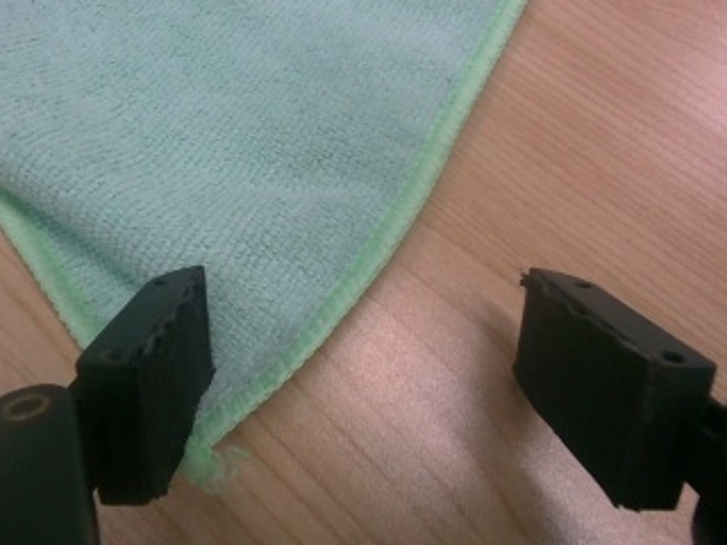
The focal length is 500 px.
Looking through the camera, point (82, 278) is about 3.8 in away.
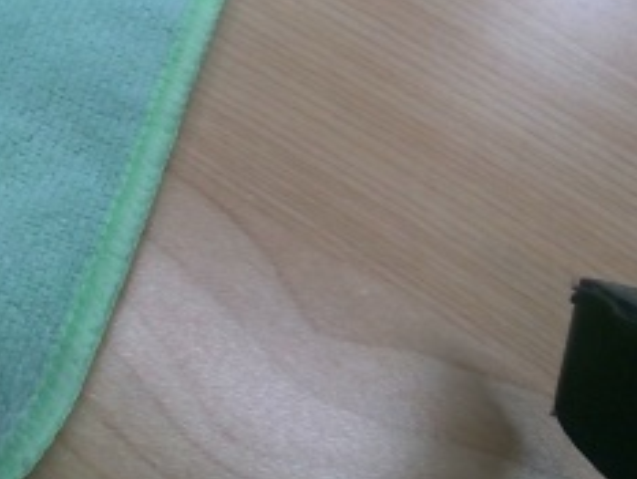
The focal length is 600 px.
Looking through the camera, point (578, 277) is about 5.1 in away.
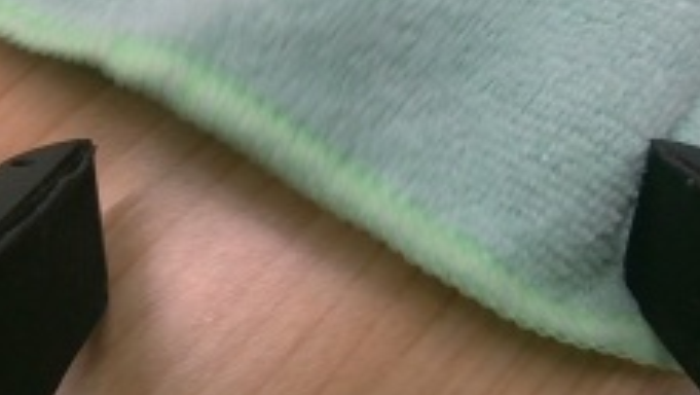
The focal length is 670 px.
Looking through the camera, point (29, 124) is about 4.3 in away.
